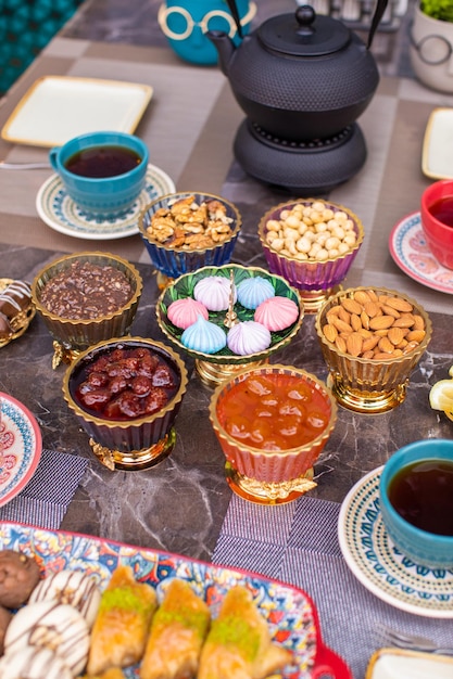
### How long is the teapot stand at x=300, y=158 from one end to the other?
Approximately 5.6 inches.

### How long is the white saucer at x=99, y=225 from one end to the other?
Approximately 5.9 inches.

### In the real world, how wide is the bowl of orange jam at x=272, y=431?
Approximately 3.9 inches.

